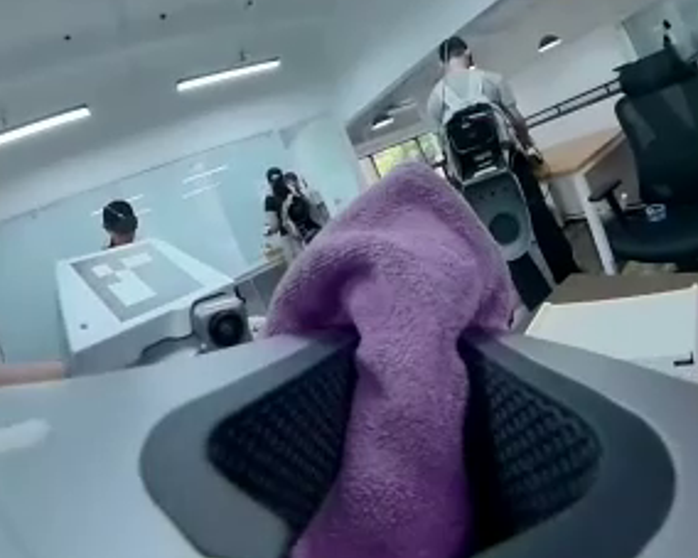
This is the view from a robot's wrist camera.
### which one closer to camera, point (637, 170) or point (428, 365)?
Options: point (637, 170) | point (428, 365)
point (428, 365)

### Depth-wise, point (116, 23) or point (207, 200): which comes first?
Options: point (207, 200) | point (116, 23)
point (116, 23)

### Tell me how far into the scene point (141, 33) sits, measured from the camera.
Options: 1.46 meters | 5.60 meters | 2.29 meters | 3.58 meters
3.58 meters

### Of point (414, 124) and point (146, 217), which lies nearer to the camera?
Options: point (146, 217) | point (414, 124)
point (146, 217)

### Now find how far point (428, 365) is from point (146, 217).
Options: 10.13 meters | 1.58 meters | 5.46 meters | 2.94 meters
5.46 meters

### Measure the straight-line distance from point (207, 200) to point (141, 33).
Options: 1.23 meters | 2.31 meters
2.31 meters

### Please give distance of point (414, 124) from point (116, 23).
Options: 6.58 meters | 4.69 meters
4.69 meters

